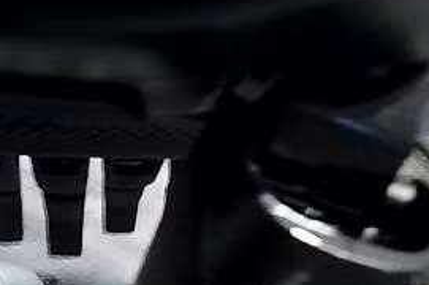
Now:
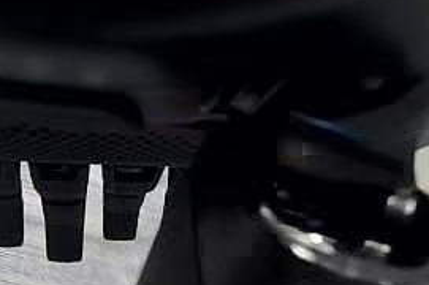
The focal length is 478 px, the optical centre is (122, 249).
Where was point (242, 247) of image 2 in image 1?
on the gripper
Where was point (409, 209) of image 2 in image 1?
on the gripper
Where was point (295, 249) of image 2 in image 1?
moved
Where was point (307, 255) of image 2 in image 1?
moved
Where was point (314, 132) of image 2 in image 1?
on the gripper
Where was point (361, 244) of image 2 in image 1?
on the gripper
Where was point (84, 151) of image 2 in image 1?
on the gripper
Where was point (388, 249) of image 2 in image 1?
on the gripper
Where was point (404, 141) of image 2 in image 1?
on the gripper
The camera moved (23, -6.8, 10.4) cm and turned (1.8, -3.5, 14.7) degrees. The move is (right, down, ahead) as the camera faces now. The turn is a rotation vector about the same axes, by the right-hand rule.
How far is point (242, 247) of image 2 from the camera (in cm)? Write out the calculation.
Same point in image 1: it moves with the camera, so can't triangulate
Depth by eye ≈ 6.7 cm
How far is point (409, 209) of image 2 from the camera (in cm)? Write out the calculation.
Same point in image 1: it moves with the camera, so can't triangulate
Depth by eye ≈ 7.0 cm
